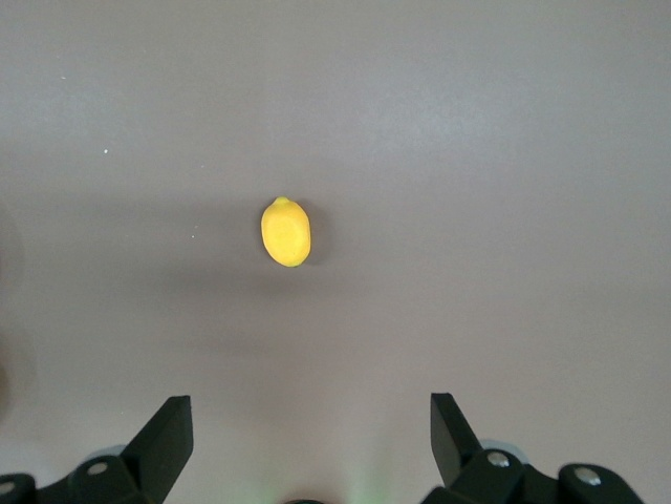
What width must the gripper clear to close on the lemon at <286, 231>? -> About 6.4 centimetres across.
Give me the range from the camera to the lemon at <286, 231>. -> Its depth is about 50.1 centimetres.
